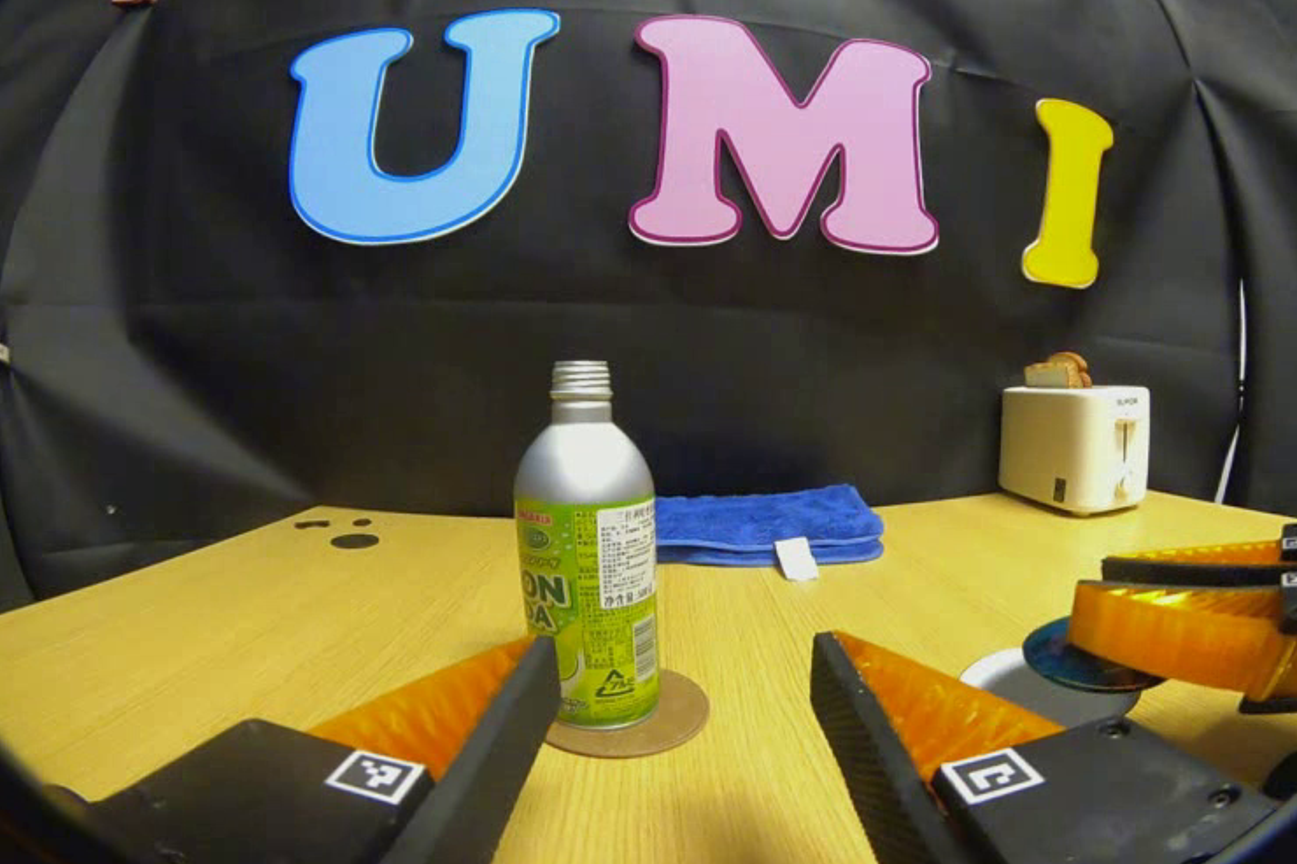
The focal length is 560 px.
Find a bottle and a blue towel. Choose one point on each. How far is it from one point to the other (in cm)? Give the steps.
Bottle: pixel (582, 474), depth ≈ 21.4 cm
Blue towel: pixel (714, 530), depth ≈ 53.0 cm
Difference in the image plane ≈ 14.0 cm
Depth difference = 53.0 − 21.4 = 31.6 cm
Straight-line distance = √(difference in the image plane² + depth difference²) = √(14.0² + 31.6²) = 34.6 cm
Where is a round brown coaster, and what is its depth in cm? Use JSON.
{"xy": [666, 728], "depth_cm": 21.9}
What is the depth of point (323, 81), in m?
0.431
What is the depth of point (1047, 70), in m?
0.564
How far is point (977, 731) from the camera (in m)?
0.075
